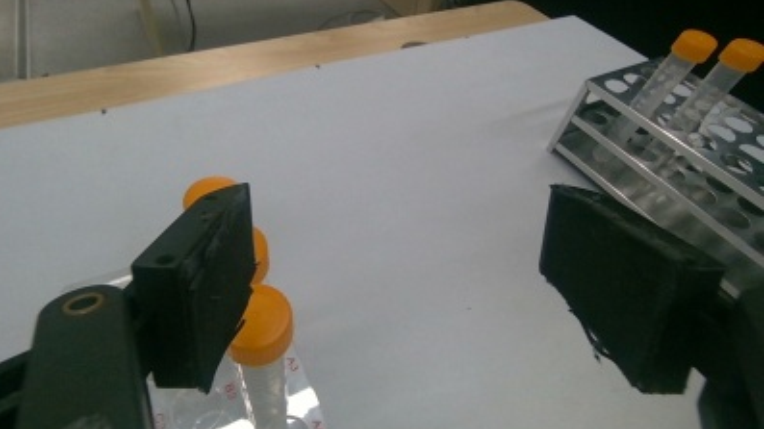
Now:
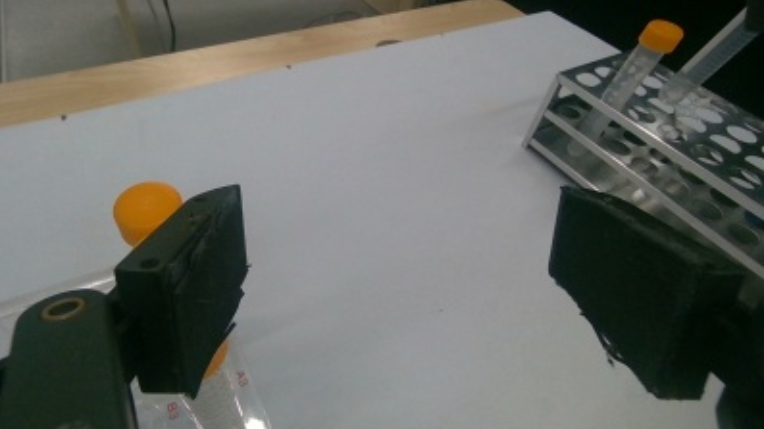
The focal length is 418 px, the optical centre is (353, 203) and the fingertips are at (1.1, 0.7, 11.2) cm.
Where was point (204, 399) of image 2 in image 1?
[255, 383]
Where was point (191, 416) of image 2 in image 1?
[245, 397]
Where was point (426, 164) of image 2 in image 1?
[453, 166]
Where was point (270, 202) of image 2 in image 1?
[302, 199]
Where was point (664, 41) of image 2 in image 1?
[697, 50]
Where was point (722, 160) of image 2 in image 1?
[752, 170]
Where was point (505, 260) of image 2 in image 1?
[529, 262]
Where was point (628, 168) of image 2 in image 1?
[654, 174]
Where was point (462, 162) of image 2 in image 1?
[489, 165]
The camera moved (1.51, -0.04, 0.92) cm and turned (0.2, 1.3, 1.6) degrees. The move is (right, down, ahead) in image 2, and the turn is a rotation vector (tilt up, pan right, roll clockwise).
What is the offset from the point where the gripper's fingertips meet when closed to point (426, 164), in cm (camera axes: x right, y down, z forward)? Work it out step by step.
In image 1: (453, 166)
Lens distortion: small
With the camera's turn undone = (453, 166) rotated by (-0.2, -1.3, -1.6) degrees = (442, 165)
Parallax in x = 442 - 426 = 16 px
Pixels from centre = 442 - 353 = 89 px
Depth = (focal length * move right - pixels from centre * move ahead) / parallax = (418 * 1.51 - 89 * 0.92) / 16 = (631.18 - 81.88) / 16 = 549.3 / 16 = 34.3 cm
Right of the camera = (x - centre x) * depth / focal length = (426 - 353) * 34.3 / 418 = 6.0 cm
Down from the camera = (y - centre y) * depth / focal length = (164 - 203) * 34.3 / 418 = -3.2 cm
Offset = (right, down, depth) - fingertips = (6.0, -3.2, 34.3) - (1.1, 0.7, 11.2) = (4.9, -3.9, 23.1) cm
Between the fingers? no
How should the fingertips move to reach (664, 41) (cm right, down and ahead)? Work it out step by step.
In image 1: (697, 50)
Lens distortion: small
With the camera's turn undone = (697, 50) rotated by (-0.2, -1.3, -1.6) degrees = (677, 45)
Parallax in x = 677 - 664 = 13 px
Pixels from centre = 677 - 353 = 324 px
Depth = (focal length * move right - pixels from centre * move ahead) / parallax = (418 * 1.51 - 324 * 0.92) / 13 = (631.18 - 298.08) / 13 = 333.1 / 13 = 25.6 cm
Right of the camera ≈ 19.3 cm
Down from the camera ≈ -10.0 cm
Offset = (right, down, depth) - fingertips = (19.3, -10.0, 25.6) - (1.1, 0.7, 11.2) = (18.2, -10.7, 14.4) cm
Between the fingers? no
